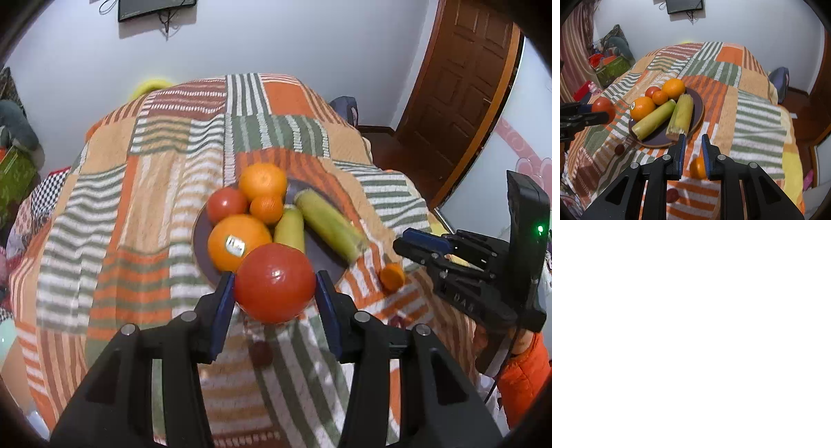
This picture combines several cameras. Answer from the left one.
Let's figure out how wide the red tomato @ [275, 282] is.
0.040 m

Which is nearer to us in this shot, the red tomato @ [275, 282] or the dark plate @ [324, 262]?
the red tomato

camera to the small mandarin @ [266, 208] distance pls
0.229 m

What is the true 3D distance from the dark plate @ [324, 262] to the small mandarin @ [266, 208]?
0.089 m

